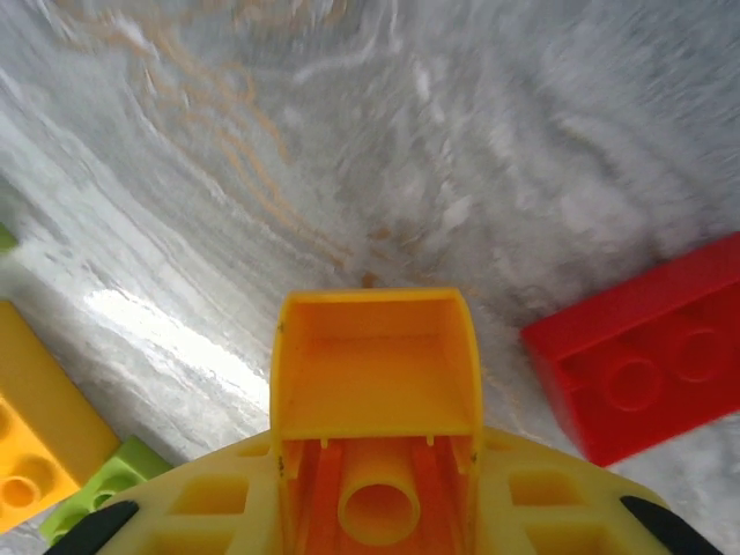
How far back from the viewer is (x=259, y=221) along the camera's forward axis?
11.1cm

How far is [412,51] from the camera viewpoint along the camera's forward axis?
0.340 feet

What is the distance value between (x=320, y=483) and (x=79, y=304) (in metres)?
0.078

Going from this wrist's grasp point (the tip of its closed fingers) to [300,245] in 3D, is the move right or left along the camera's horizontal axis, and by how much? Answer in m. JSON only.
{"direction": "left", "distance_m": 0.019}

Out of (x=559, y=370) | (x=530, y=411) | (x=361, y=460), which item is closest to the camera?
(x=361, y=460)

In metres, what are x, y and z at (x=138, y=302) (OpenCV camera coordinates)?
(-0.059, 0.006, 0.114)

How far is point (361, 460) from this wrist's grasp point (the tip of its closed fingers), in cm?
1.9

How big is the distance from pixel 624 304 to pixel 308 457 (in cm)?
7.8

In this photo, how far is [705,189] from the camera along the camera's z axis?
113 millimetres

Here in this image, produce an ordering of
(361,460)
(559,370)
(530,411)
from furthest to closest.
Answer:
1. (530,411)
2. (559,370)
3. (361,460)

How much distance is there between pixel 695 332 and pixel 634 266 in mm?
25

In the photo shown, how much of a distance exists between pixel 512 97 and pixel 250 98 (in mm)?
62

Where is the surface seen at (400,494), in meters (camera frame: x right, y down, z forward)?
(0.005, 0.037, 0.077)

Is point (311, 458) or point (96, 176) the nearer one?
point (311, 458)

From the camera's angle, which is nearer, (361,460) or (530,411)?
(361,460)

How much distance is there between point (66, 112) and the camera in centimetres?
10.3

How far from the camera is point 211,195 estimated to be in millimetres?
109

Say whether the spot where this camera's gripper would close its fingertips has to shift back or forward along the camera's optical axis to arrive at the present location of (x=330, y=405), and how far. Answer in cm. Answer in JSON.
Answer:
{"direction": "back", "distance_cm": 1.8}

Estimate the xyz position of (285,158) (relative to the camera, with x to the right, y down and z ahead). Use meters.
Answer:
(-0.021, -0.028, 0.108)

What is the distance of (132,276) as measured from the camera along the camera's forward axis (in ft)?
0.368

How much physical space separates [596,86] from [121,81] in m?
0.111

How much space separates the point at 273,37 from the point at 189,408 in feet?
0.313

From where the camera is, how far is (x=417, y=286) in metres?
0.116

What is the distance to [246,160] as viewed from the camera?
107 mm

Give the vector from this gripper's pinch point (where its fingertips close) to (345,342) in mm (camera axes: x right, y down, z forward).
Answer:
(-7, -22, 0)

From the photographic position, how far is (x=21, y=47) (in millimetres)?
100
